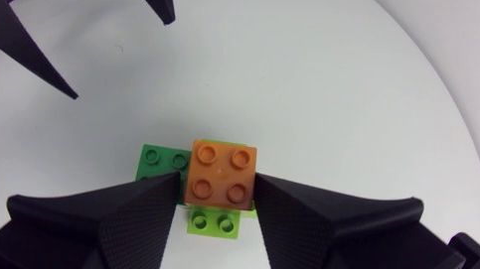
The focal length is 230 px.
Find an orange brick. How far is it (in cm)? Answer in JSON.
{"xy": [220, 186], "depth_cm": 13.2}
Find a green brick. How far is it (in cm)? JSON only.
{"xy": [213, 222], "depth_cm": 16.5}
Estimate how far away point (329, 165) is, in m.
0.208
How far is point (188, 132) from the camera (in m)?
0.214
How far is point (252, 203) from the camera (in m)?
0.128
